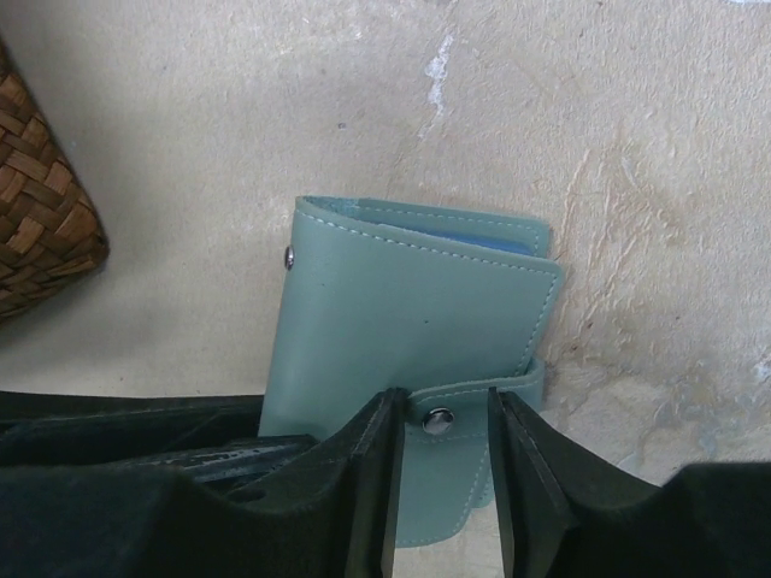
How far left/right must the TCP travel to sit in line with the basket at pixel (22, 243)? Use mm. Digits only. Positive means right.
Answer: -147
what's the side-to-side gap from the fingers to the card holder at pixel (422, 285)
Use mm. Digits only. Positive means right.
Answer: -6
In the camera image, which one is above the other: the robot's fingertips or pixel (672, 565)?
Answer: the robot's fingertips
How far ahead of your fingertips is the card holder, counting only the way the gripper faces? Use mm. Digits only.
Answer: 18
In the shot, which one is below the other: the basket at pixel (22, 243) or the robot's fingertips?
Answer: the robot's fingertips
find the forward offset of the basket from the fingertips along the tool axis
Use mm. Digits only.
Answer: 63
